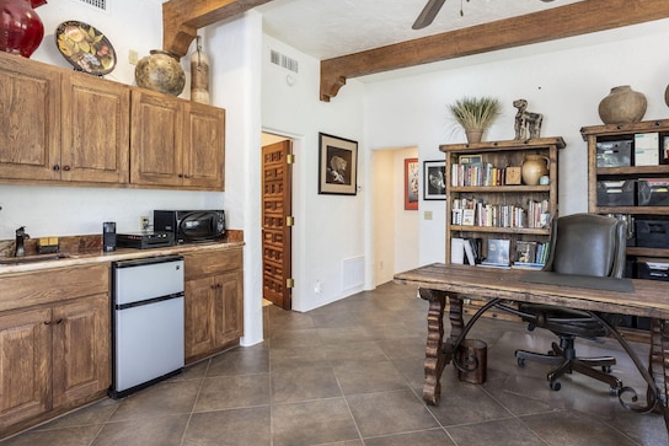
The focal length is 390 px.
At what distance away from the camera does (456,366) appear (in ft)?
8.74

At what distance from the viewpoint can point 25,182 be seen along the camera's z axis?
2.35 meters

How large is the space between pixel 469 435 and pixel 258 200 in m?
2.41

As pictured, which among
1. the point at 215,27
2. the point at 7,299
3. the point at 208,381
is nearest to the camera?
the point at 7,299

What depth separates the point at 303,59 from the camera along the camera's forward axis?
175 inches

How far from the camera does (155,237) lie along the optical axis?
2846 mm

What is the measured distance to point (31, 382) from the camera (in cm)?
218

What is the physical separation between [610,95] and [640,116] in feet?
1.06

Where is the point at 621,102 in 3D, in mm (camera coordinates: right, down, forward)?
(2681, -1125, 3449)

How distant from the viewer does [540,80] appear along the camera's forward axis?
425 centimetres

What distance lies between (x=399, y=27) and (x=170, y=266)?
9.78 ft

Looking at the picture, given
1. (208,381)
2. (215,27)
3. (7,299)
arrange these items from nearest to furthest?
(7,299) < (208,381) < (215,27)

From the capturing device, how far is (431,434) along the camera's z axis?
2086 millimetres

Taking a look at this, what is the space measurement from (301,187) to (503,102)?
102 inches

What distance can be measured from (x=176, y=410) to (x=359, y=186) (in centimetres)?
366

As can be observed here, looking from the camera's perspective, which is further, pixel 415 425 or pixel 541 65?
pixel 541 65

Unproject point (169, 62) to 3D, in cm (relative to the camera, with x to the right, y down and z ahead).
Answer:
(-128, -125, 305)

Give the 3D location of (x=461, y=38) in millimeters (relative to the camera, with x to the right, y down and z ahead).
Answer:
(1261, -1823, 3726)

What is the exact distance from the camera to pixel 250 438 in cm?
210

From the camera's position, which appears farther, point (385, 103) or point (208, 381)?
point (385, 103)

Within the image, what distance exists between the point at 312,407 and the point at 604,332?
187 cm

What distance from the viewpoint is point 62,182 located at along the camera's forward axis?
2.50m

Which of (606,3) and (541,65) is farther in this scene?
(541,65)
